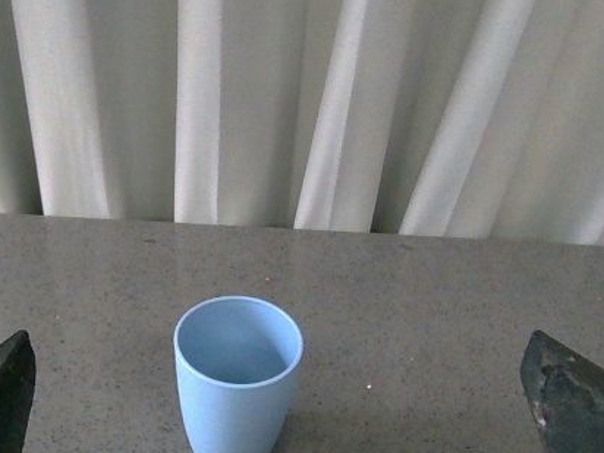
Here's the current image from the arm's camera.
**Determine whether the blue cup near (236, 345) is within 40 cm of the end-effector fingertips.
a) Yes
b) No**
a

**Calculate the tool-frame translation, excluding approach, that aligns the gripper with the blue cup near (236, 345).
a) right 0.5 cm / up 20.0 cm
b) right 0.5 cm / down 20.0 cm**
b

